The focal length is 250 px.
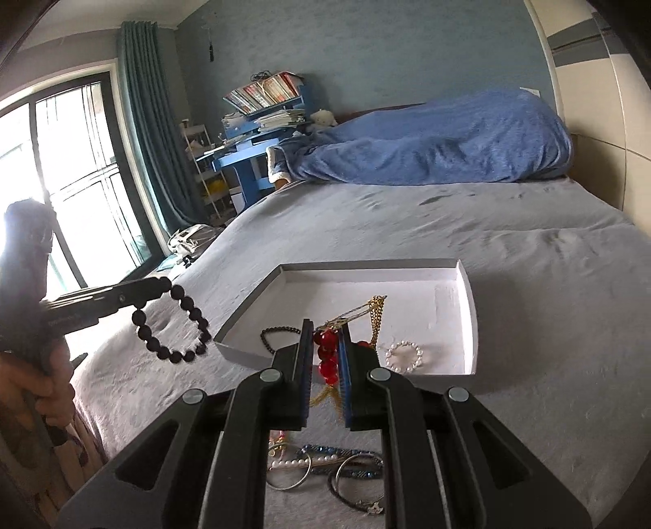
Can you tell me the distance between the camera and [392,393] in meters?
0.07

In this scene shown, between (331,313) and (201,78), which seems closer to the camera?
(331,313)

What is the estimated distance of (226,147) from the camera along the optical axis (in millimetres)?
1496

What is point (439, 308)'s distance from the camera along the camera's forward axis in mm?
289

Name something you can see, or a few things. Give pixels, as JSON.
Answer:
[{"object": "pearl ring bracelet", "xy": [404, 356]}, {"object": "thin dark bead bracelet", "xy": [277, 336]}, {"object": "pearl strand", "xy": [305, 462]}]

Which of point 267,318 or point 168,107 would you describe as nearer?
point 267,318

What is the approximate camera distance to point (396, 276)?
14.01 inches

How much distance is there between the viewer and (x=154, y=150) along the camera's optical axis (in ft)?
5.00

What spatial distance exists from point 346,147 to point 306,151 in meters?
0.22

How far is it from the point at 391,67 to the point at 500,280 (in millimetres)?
1741

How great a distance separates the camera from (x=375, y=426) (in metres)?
0.07

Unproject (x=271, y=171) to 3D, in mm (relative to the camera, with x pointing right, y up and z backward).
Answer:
(-244, 459, -1129)

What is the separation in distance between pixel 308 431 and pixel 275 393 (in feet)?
0.54

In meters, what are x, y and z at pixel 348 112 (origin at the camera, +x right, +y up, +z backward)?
(0.194, 1.129, -1.572)

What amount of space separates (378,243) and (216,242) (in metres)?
0.49

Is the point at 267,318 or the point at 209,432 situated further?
the point at 267,318

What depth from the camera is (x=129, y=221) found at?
164.7 cm

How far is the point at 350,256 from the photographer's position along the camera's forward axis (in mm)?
478
